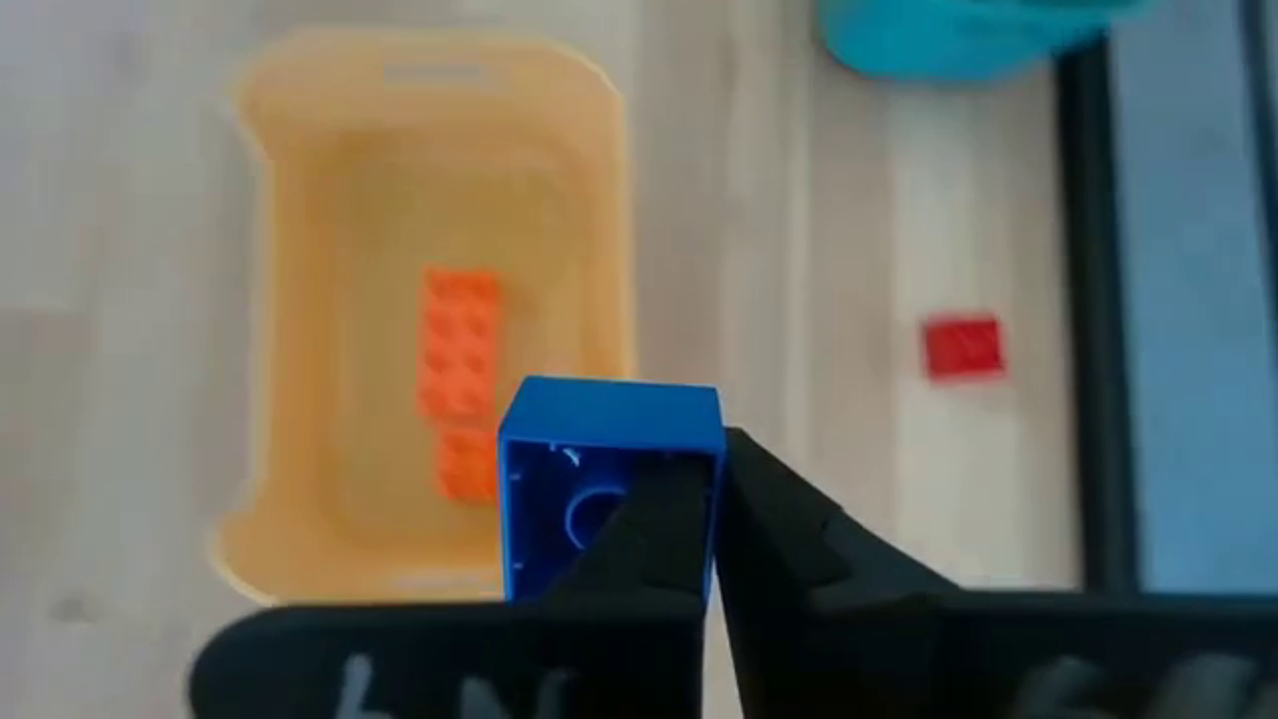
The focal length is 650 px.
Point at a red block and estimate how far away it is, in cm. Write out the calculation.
Position in the image: (961, 336)
Edge pixels: (924, 350), (1000, 344)
Span in the image = sqrt((1000 - 924)^2 + (350 - 344)^2) = 76 px
Actual span: about 3.7 cm
Distance = focal length * actual span / span in the image = 650 * 3.7 / 76 = 31.6 cm
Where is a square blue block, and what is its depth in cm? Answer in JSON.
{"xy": [584, 426], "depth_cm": 9.5}
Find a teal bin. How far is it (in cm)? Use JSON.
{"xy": [943, 40], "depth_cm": 30.9}
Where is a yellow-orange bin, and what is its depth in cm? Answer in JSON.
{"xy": [436, 140], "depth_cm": 30.5}
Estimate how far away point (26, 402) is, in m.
0.279
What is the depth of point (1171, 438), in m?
0.358
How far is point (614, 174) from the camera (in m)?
0.254
